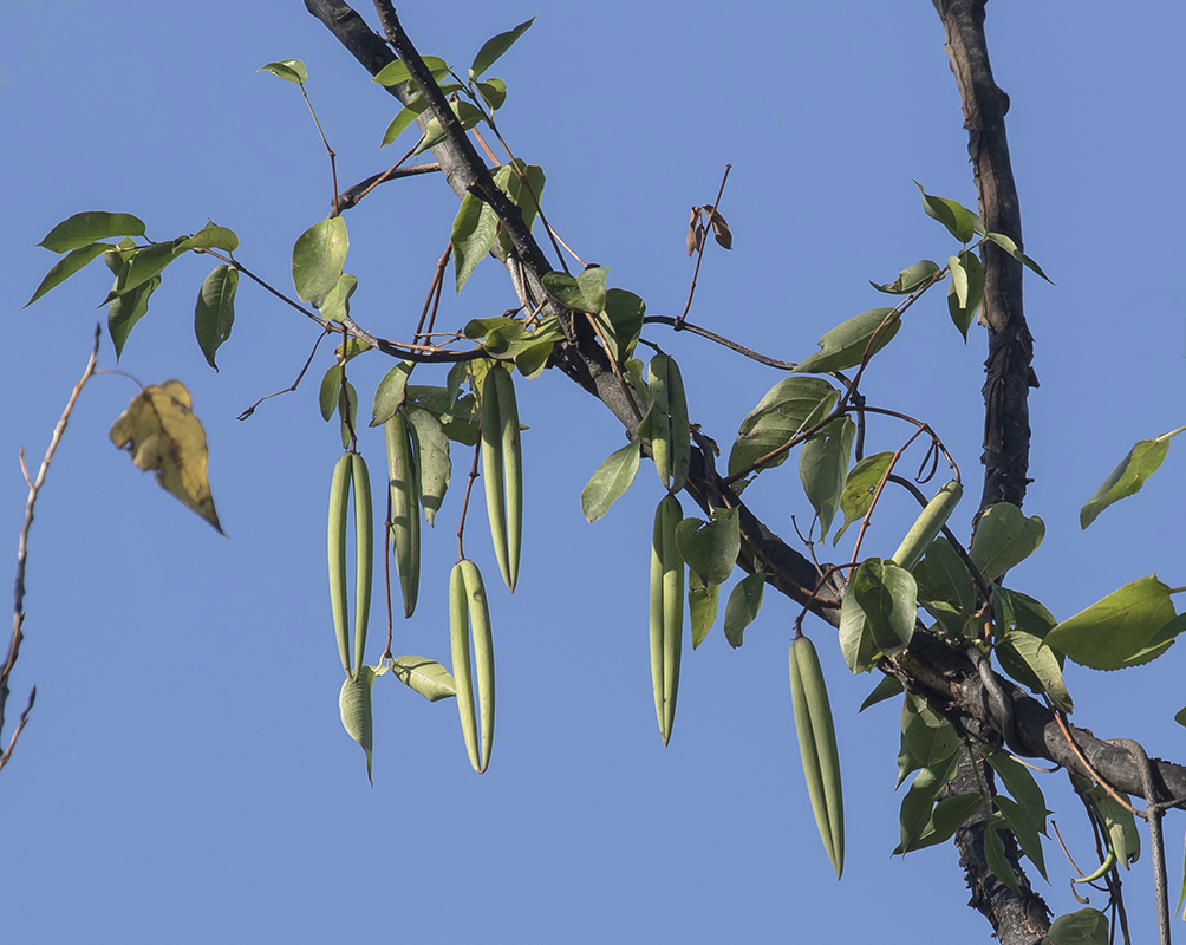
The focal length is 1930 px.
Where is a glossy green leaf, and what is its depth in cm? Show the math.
Pixel: (827, 468)
Edge pixels: (820, 536), (838, 417)
Apparent size = √((838 − 820)² + (536 − 417)²) = 120 px
Actual size ≈ 6.5 cm
Distance = focal length × actual size ÷ apparent size = 1930 × 6.5 ÷ 120 = 104.5 cm
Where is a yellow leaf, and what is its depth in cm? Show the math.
Pixel: (169, 443)
Edge pixels: (139, 391), (220, 534)
Apparent size = √((220 − 139)² + (534 − 391)²) = 164 px
Actual size ≈ 6.9 cm
Distance = focal length × actual size ÷ apparent size = 1930 × 6.9 ÷ 164 = 81.2 cm
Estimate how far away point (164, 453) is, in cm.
80.8
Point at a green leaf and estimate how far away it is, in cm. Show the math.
Pixel: (430, 460)
Edge pixels: (423, 409), (431, 523)
Apparent size = √((431 − 423)² + (523 − 409)²) = 114 px
Actual size ≈ 6.1 cm
Distance = focal length × actual size ÷ apparent size = 1930 × 6.1 ÷ 114 = 103.3 cm
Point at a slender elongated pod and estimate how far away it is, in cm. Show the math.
Pixel: (666, 613)
Edge pixels: (664, 743), (669, 495)
Apparent size = √((669 − 664)² + (743 − 495)²) = 248 px
Actual size ≈ 11.6 cm
Distance = focal length × actual size ÷ apparent size = 1930 × 11.6 ÷ 248 = 90.3 cm
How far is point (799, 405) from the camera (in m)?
1.03
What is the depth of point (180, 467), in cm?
80.5
